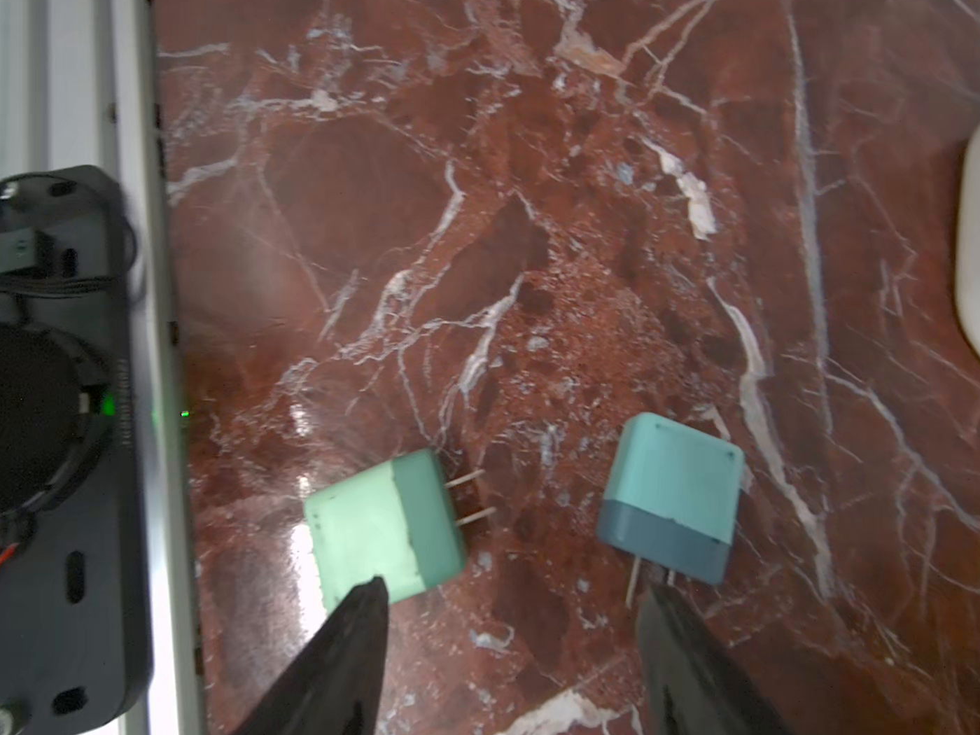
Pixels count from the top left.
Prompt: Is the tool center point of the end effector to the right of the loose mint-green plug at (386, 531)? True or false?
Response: true

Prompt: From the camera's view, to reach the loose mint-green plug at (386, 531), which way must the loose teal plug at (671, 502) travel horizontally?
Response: left

